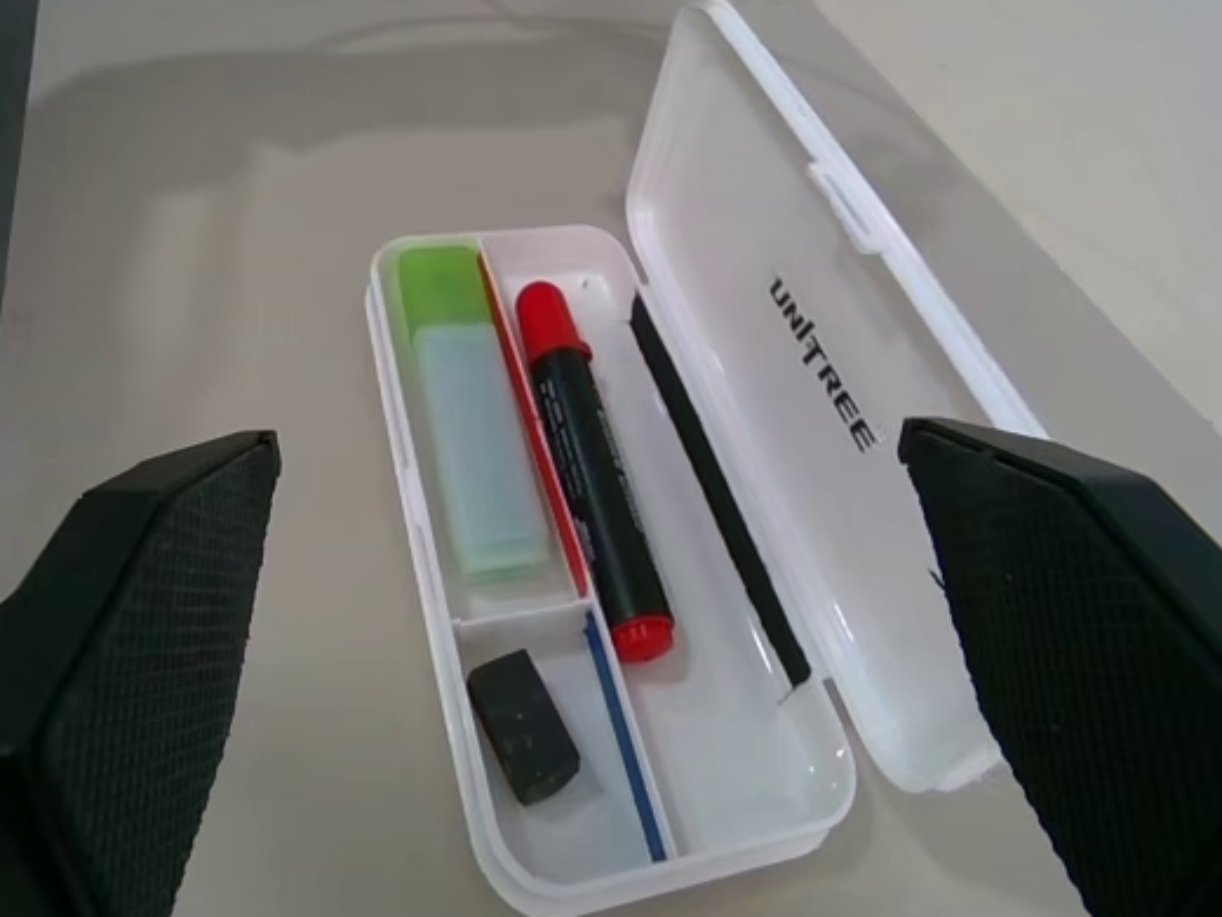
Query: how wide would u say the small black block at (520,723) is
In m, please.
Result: approximately 0.017 m
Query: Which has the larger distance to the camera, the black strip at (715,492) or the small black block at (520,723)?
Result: the black strip
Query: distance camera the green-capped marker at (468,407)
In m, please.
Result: approximately 0.274 m
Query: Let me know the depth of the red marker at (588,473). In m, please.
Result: approximately 0.256 m
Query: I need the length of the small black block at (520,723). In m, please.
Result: approximately 0.033 m
